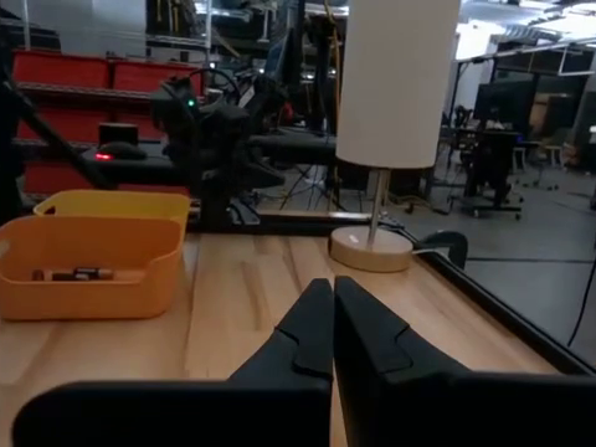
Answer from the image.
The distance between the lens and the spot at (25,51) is 2.5m.
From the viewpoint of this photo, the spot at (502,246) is 3.7m away.
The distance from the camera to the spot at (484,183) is 4.6m.
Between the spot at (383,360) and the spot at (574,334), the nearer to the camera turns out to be the spot at (383,360).
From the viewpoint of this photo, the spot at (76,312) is 0.4m away.
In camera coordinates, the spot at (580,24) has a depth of 5.0m.
